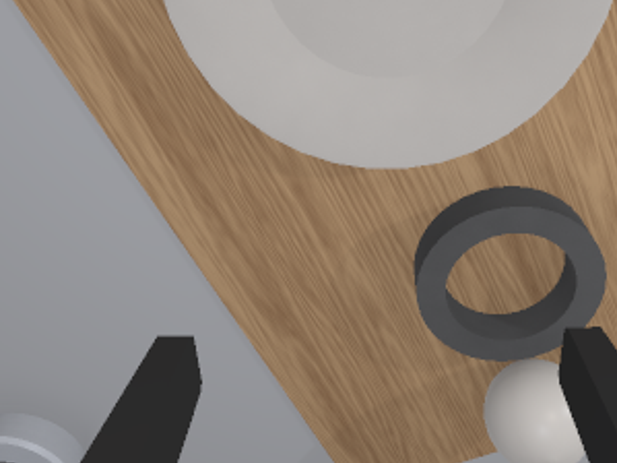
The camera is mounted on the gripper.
If you stretched a string from the ball at x=531, y=418 straight to the spot at x=564, y=164, how long would it be?
149 mm
Camera distance of the ball at x=531, y=418?
345 mm
depth of the spot at x=457, y=441
441 mm
